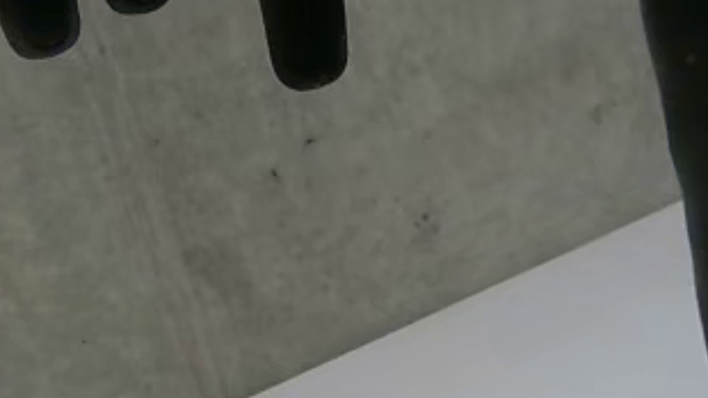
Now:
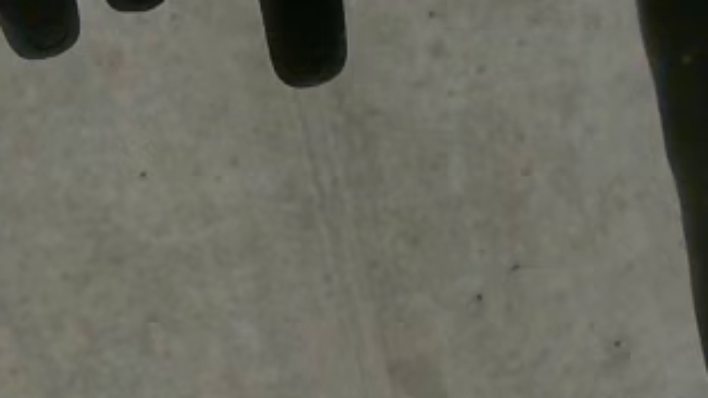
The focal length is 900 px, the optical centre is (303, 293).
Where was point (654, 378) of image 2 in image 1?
[465, 252]
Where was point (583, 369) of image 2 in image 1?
[392, 246]
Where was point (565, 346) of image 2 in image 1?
[371, 222]
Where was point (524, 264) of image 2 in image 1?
[318, 135]
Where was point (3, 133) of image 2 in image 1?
out of view
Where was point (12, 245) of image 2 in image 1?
out of view
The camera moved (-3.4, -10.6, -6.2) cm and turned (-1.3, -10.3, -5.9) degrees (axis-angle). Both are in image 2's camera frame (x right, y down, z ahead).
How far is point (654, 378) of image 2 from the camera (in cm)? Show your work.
Match in image 1: (465, 252)
Lens distortion: small
With the camera's turn undone = (465, 252) rotated by (1.3, 10.3, 5.9) degrees = (644, 255)
Parallax in y = 255 - 378 = -123 px
Pixels from centre = 255 - 293 = -38 px
Depth = (focal length × move down - pixels from centre × move ahead) / parallax = (900 × (-10.6) - (-38) × (-6.2)) / (-123) = (-9540 - 235.6) / (-123) = -9775.6 / (-123) = 79.5 cm
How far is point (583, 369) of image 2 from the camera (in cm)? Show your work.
Match in image 1: (392, 246)
Lens distortion: small
With the camera's turn undone = (392, 246) rotated by (1.3, 10.3, 5.9) degrees = (566, 242)
Parallax in y = 242 - 369 = -127 px
Pixels from centre = 242 - 293 = -51 px
Depth = (focal length × move down - pixels from centre × move ahead) / parallax = (900 × (-10.6) - (-51) × (-6.2)) / (-127) = (-9540 - 316.2) / (-127) = -9856.2 / (-127) = 77.6 cm
